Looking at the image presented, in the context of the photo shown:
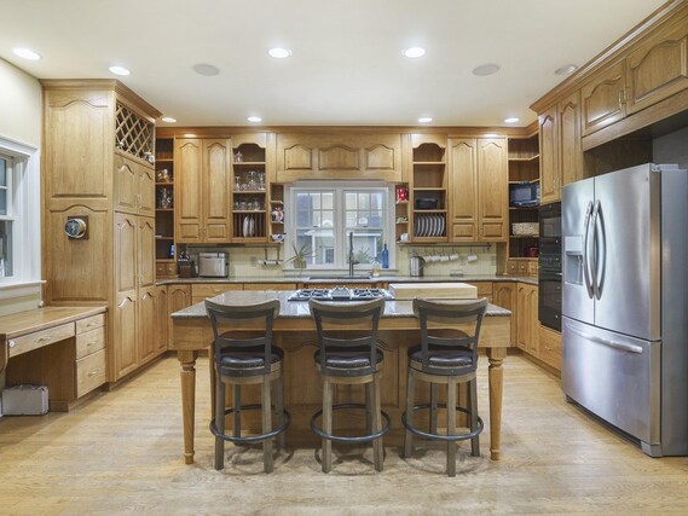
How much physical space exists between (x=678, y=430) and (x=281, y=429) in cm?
236

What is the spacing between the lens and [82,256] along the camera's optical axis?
354cm

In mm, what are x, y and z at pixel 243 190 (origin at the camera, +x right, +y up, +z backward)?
(-1243, 838, -5006)

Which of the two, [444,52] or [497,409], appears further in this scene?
[444,52]

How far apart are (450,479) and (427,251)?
3.39 metres

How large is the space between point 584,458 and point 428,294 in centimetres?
134

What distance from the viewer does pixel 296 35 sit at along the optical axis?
110 inches

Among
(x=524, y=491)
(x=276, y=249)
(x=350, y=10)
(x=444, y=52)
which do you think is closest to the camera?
(x=524, y=491)

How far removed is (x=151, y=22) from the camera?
2.64 meters

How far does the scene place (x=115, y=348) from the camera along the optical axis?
360 centimetres

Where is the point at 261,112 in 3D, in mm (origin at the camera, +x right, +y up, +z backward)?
(-897, 1583, -4411)

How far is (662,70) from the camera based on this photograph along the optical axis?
8.44ft

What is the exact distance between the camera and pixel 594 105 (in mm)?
3273

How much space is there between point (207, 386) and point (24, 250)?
1.94 meters

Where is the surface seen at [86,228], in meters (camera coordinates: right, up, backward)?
(-2.24, 0.25, -3.51)

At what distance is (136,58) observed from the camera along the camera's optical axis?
314 centimetres

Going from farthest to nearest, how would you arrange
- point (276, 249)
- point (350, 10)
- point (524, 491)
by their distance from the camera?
point (276, 249), point (350, 10), point (524, 491)

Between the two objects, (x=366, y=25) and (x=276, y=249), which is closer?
(x=366, y=25)

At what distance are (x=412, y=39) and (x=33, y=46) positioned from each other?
2764 mm

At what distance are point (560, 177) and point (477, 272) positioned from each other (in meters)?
1.81

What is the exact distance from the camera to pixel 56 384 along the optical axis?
316 centimetres

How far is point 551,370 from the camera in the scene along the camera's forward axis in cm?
403

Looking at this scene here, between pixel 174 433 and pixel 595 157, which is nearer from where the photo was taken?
pixel 174 433
